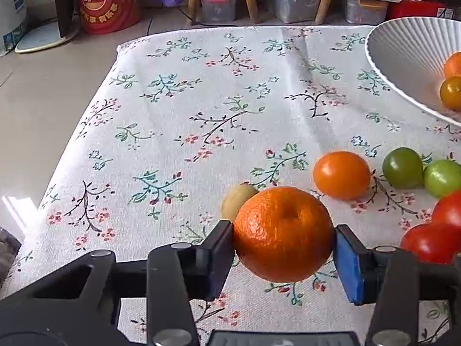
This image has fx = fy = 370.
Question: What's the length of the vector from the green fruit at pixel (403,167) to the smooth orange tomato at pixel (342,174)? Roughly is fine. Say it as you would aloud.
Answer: forty-four millimetres

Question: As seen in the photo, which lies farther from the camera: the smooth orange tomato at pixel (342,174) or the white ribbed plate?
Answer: the white ribbed plate

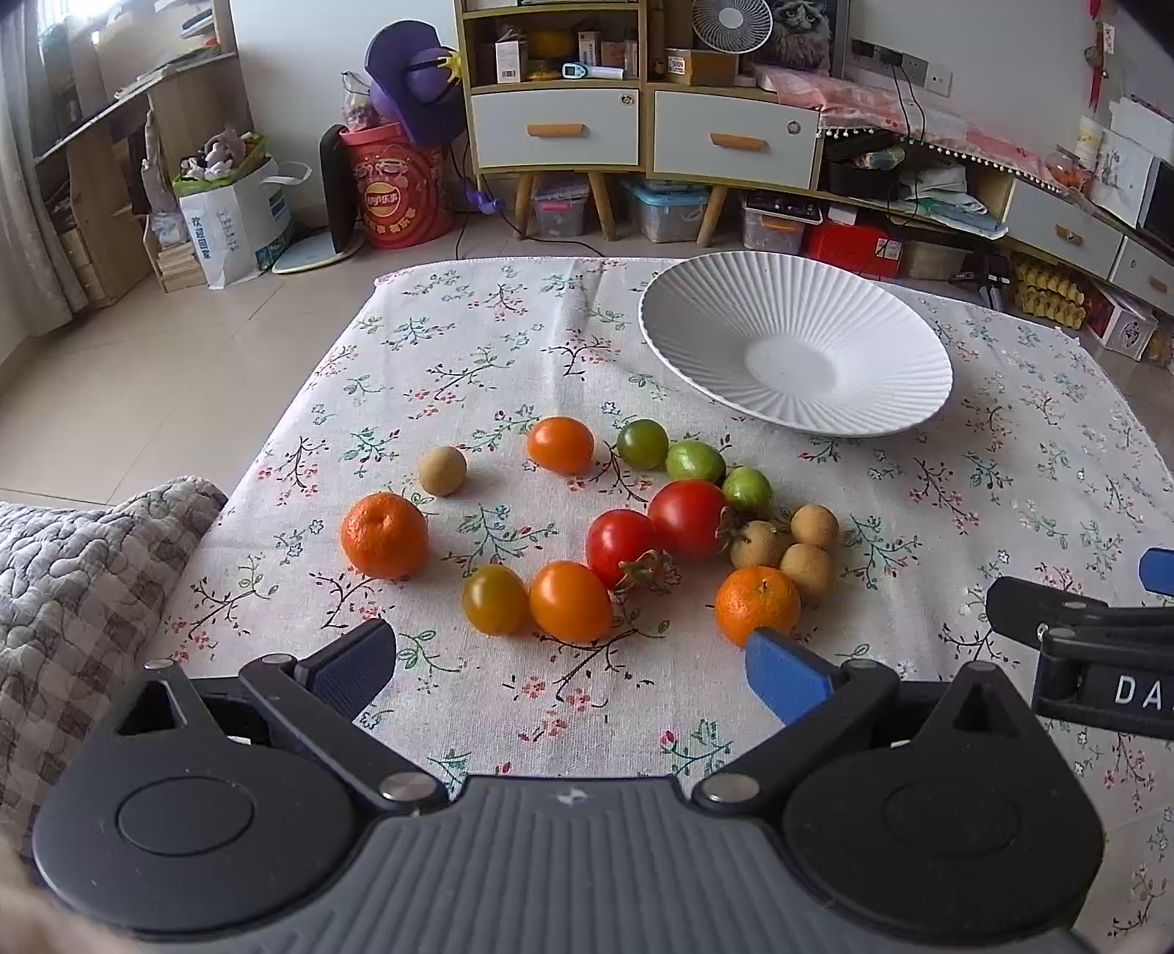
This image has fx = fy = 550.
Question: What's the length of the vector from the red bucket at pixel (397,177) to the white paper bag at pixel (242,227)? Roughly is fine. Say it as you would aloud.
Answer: four hundred sixty-eight millimetres

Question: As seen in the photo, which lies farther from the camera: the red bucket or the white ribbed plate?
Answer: the red bucket

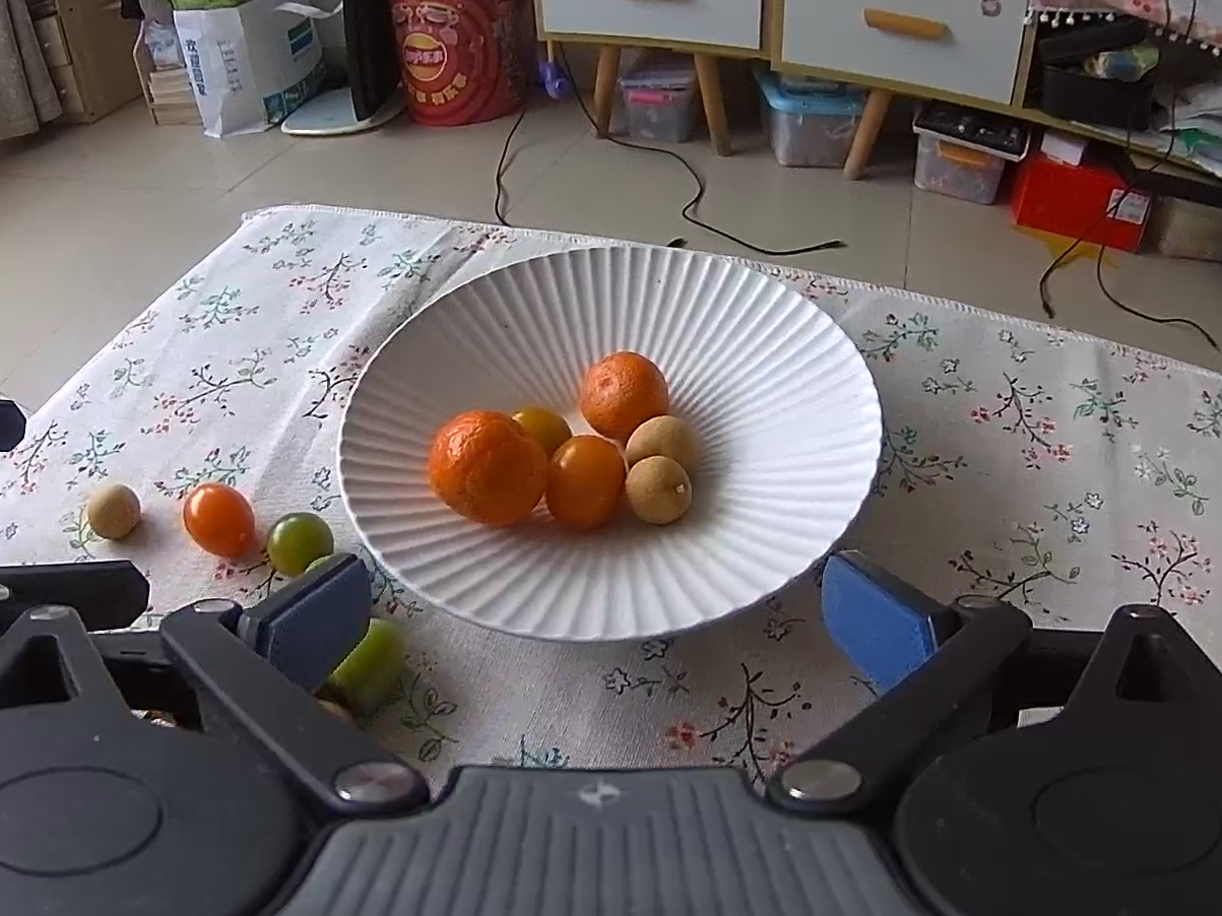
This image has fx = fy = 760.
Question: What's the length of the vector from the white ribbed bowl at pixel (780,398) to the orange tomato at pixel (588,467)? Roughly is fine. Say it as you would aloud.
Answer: eighty-eight millimetres

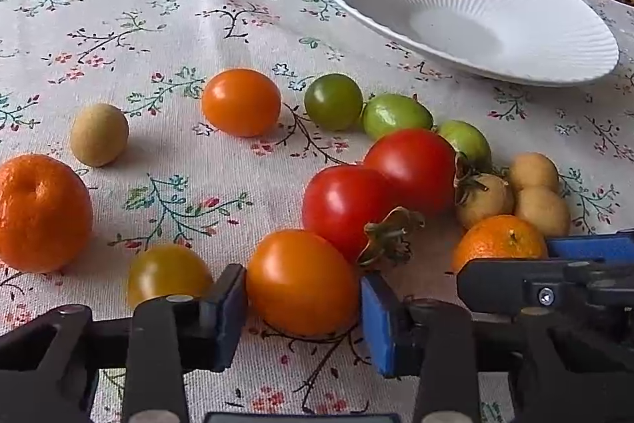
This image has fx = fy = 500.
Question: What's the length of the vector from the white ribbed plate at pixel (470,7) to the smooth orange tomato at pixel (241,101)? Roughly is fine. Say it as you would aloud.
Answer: two hundred eighteen millimetres

